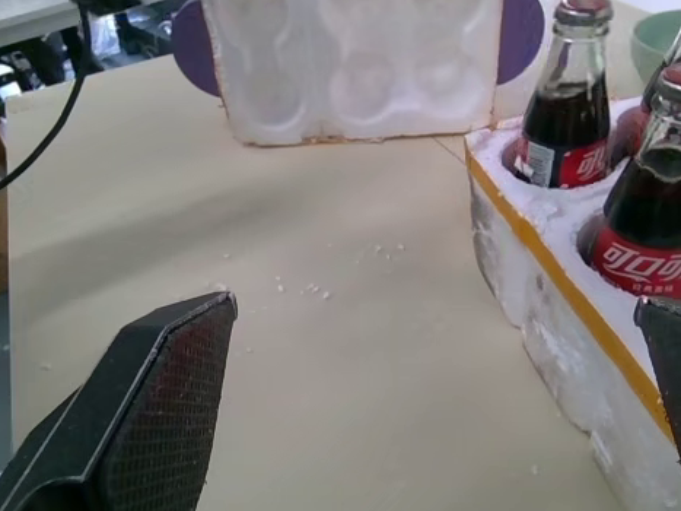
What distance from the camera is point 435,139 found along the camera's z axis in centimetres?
57.7

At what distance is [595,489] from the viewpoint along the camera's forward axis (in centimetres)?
28.8

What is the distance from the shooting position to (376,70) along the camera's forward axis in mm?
519

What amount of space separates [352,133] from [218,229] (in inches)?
6.42

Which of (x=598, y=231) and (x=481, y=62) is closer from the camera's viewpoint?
(x=598, y=231)

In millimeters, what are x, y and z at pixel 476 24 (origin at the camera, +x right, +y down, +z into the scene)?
(116, -197, 493)

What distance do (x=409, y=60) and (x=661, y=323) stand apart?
45.8 cm

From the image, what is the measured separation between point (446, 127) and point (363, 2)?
0.465 ft

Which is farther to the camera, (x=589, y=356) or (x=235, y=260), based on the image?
(x=235, y=260)

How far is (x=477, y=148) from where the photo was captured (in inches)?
13.94

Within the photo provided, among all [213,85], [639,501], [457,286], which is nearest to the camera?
[639,501]

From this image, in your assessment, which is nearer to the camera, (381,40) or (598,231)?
(598,231)

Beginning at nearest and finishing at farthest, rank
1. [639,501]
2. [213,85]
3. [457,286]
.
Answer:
[639,501] < [457,286] < [213,85]

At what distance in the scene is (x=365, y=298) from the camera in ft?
1.360

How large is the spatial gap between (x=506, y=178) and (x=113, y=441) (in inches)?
11.90

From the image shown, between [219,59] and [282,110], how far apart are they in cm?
7.1

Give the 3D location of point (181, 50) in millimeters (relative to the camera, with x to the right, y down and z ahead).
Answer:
(-148, -192, 546)

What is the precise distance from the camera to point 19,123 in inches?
27.44

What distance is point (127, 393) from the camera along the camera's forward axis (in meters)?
0.064

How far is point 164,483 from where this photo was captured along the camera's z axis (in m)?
0.069

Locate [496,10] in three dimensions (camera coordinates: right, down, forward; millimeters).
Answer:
(133, -208, 492)

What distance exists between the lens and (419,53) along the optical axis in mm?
509

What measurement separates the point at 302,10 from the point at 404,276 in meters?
0.240
